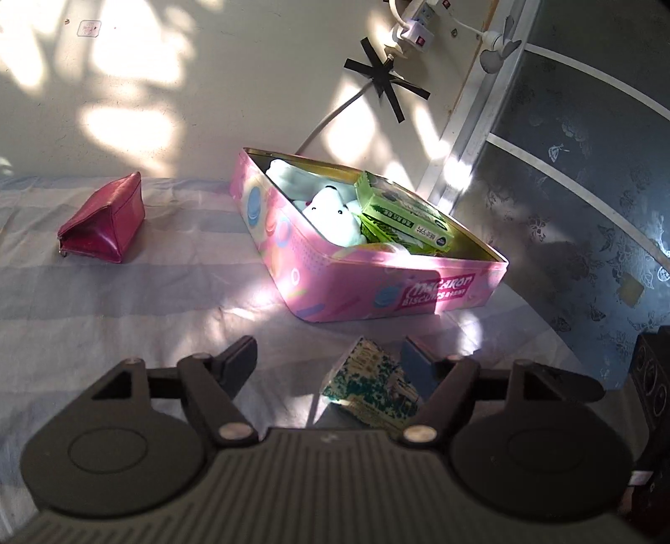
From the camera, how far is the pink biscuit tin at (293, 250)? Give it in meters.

roughly 0.250 m

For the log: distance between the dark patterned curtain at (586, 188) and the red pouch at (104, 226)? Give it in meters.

roughly 0.764 m

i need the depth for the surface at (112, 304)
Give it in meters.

roughly 0.186 m

